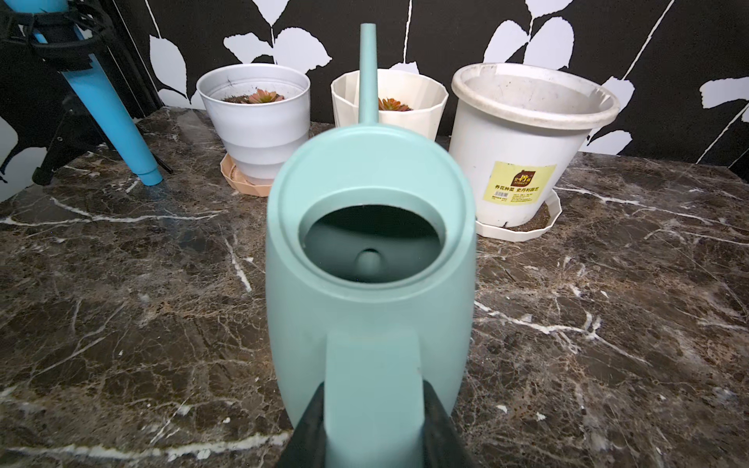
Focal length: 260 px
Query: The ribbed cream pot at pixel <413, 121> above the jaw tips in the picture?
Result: Yes.
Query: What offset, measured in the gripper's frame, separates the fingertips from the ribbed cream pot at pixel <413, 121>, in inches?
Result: I'd say 1.7 inches to the right, 2.7 inches up and 9.3 inches forward.
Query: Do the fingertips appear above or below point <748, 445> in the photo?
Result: In the photo, the fingertips are above point <748, 445>.
